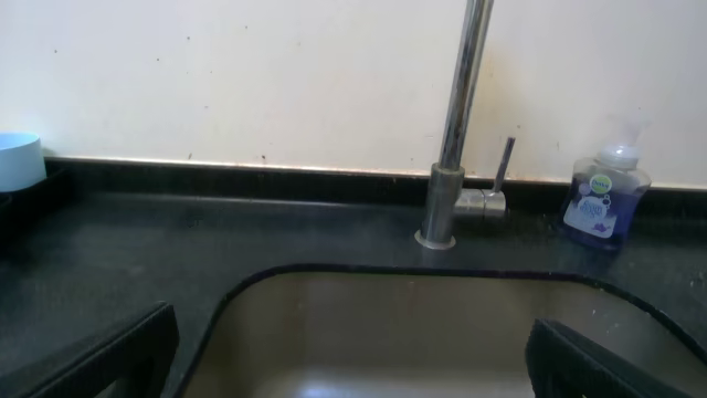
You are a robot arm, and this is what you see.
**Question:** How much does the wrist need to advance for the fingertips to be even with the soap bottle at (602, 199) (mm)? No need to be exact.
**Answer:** 316 mm.

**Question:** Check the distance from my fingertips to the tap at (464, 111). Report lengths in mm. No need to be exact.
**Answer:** 318 mm.

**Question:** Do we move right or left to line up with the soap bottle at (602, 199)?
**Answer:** Right.

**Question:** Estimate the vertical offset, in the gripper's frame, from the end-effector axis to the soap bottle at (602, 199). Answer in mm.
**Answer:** Down: 124 mm.

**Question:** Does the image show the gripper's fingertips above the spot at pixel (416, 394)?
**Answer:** Yes.

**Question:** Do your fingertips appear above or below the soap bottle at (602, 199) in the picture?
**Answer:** Below.

